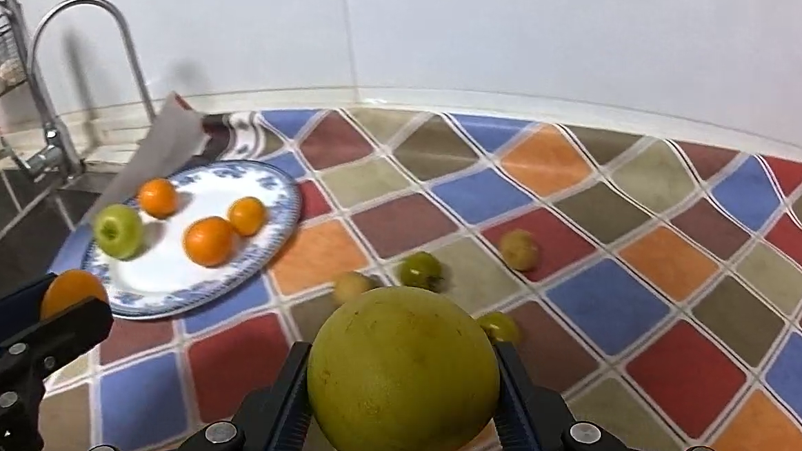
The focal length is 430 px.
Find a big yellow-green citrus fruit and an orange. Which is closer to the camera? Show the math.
Big yellow-green citrus fruit: pixel (403, 380), depth ≈ 8.8 cm
Orange: pixel (72, 290), depth ≈ 13.4 cm
Compare the depths: 8.8 < 13.4
Closer to the camera: big yellow-green citrus fruit
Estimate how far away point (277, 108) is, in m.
0.452
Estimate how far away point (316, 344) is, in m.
0.105
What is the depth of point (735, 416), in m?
0.178
